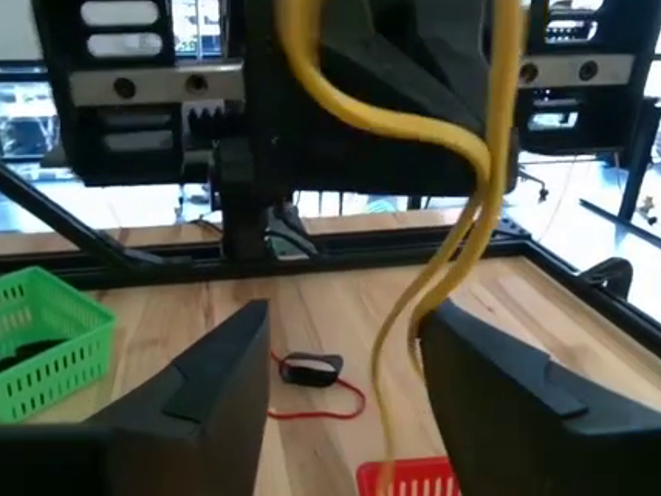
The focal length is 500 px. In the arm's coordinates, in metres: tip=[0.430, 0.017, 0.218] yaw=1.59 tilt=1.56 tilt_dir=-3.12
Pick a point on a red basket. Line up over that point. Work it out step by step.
Red basket: pixel (424, 482)
Going straight down, the gripper lands at: (355, 321)
Gap right in the picture ≈ 0.060 m
Gap up in the picture ≈ 0.124 m (measured parallel to the ground, though from here the point appears below the landing spot)
Picture right, in the arm's axes = (cos(yaw), sin(yaw)) = (cos(1.59), sin(1.59)) = (-0.019, 1.000)
Picture up, in the arm's axes = (-sin(yaw), cos(yaw)) = (-1.000, -0.019)
Move = gap right × picture right + gap up × picture up = 0.060 × (-0.019, 1.000) + 0.124 × (-1.000, -0.019) = (-0.125, 0.058) m
New position = tip + move = (0.430, 0.017) + (-0.125, 0.058) = (0.305, 0.075) m
Distance to move = √((-0.125)² + 0.058²) = 0.138 m
Lined up before moving (within 0.02 m)? 0.138 ≥ 0.02, so no
